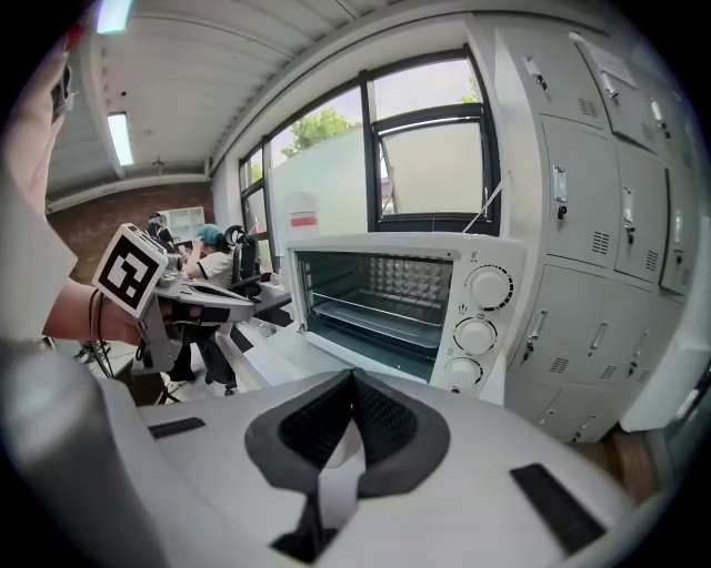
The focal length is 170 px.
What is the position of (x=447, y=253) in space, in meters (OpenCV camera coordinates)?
(0.108, -0.039, 0.180)

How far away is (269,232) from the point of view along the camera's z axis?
226.1 centimetres

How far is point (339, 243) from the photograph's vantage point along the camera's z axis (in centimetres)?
26.4

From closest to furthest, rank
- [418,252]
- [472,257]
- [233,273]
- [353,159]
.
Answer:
1. [472,257]
2. [418,252]
3. [233,273]
4. [353,159]

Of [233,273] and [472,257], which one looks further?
[233,273]

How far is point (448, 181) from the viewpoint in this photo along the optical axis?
103.9 cm

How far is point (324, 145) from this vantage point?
1.381 m

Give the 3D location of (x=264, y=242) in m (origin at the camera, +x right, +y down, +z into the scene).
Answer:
(-1.473, -0.727, 2.520)

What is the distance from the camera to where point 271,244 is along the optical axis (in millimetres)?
2364

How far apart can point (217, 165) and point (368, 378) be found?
13.408 ft

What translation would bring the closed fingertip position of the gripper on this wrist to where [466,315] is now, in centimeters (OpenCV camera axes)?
(14.1, -1.8, 7.3)

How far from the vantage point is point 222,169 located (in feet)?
6.960

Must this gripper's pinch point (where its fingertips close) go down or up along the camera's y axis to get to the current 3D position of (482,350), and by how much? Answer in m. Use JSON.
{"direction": "down", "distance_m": 0.021}

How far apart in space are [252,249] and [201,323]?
84.39 inches

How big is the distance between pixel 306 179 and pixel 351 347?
1.917 metres

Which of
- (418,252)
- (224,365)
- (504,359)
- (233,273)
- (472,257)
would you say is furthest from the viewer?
(233,273)

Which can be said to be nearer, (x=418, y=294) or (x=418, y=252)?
(x=418, y=252)

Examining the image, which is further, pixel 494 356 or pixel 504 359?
pixel 504 359

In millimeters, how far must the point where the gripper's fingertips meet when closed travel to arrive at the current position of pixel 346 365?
285

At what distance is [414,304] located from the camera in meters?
0.453

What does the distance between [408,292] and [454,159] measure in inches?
47.23

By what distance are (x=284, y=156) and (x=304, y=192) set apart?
132.8 centimetres

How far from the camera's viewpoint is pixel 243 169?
7.468 feet

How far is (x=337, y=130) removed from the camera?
128.1cm

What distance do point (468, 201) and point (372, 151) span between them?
83.0 centimetres

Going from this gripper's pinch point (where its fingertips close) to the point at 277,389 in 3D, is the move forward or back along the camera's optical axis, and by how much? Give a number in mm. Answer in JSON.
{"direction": "back", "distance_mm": 29}

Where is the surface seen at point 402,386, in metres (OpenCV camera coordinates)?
(0.027, 0.056, 0.083)
